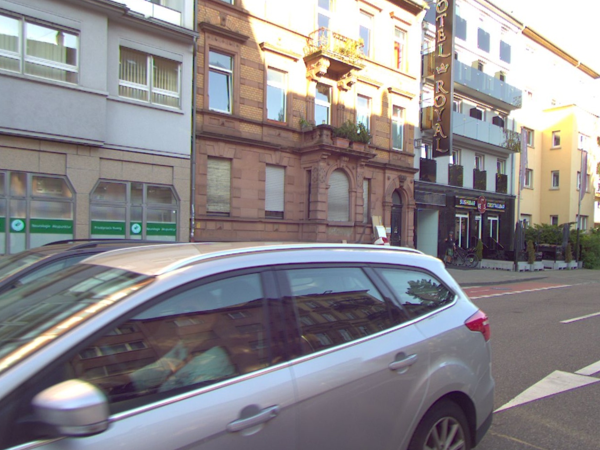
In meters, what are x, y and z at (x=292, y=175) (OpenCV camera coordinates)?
(-0.31, -1.96, 19.79)

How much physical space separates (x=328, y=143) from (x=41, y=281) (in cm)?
1717

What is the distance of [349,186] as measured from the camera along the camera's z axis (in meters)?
20.7

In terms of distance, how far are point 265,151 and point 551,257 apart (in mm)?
18295

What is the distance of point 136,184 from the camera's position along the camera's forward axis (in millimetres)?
16019

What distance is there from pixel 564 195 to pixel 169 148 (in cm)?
2919

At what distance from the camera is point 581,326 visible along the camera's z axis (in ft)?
28.8

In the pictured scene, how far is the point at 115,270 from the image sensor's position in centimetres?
206

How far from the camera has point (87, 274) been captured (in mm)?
2083

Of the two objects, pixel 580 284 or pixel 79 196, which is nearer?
pixel 79 196

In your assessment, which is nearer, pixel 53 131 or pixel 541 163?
pixel 53 131

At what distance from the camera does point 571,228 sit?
30.5 m

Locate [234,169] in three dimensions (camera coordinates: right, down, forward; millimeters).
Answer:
(-2472, -2012, 17968)

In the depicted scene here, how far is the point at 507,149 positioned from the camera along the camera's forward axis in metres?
31.3

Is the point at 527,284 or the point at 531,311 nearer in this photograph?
the point at 531,311

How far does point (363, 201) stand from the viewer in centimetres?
2095

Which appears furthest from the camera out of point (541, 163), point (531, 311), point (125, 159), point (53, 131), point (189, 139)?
point (541, 163)

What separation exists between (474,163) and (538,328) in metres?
22.3

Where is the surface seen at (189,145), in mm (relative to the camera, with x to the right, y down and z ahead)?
(-3834, -2644, 16558)

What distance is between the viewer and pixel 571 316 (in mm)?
9757

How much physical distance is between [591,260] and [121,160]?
27.5 metres

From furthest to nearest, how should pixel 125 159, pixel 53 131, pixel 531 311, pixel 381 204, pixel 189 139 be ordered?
pixel 381 204, pixel 189 139, pixel 125 159, pixel 53 131, pixel 531 311

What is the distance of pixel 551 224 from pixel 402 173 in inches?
546
